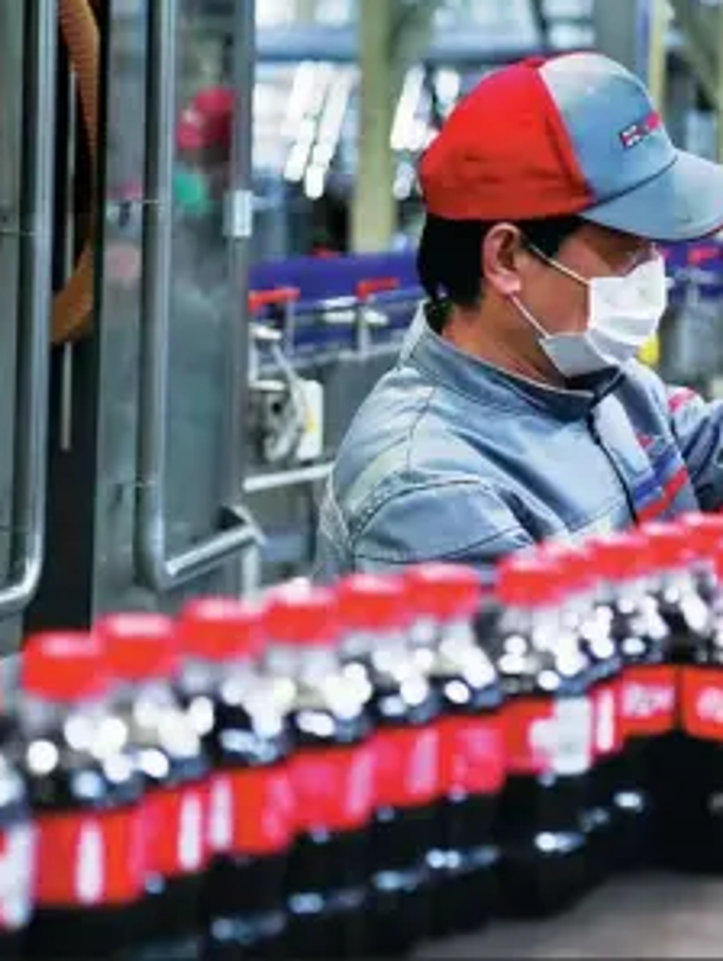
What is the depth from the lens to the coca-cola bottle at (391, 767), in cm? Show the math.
Edge pixels: (379, 575), (413, 946)
Actual size parallel to the image plane ≈ 26.2 cm
Size in pixels = √((413 − 379)² + (946 − 575)²) = 373 px
Focal length ≈ 2850 px
Depth = focal length × actual size ÷ size in pixels = 2850 × 26.2 ÷ 373 = 200.2 cm
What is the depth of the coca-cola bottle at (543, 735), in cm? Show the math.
Edge pixels: (539, 554), (550, 913)
Actual size parallel to the image plane ≈ 26.7 cm
Size in pixels = √((550 − 539)² + (913 − 554)²) = 359 px
Depth = focal length × actual size ÷ size in pixels = 2850 × 26.7 ÷ 359 = 212.0 cm
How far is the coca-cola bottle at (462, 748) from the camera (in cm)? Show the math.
Edge pixels: (448, 566), (478, 924)
Actual size parallel to the image plane ≈ 25.9 cm
Size in pixels = √((478 − 448)² + (924 − 566)²) = 359 px
Depth = focal length × actual size ÷ size in pixels = 2850 × 25.9 ÷ 359 = 205.6 cm
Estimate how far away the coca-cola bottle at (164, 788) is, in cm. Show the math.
Edge pixels: (136, 614), (179, 960)
Actual size parallel to the image plane ≈ 22.3 cm
Size in pixels = √((179 − 136)² + (960 − 614)²) = 349 px
Depth = focal length × actual size ÷ size in pixels = 2850 × 22.3 ÷ 349 = 182.1 cm
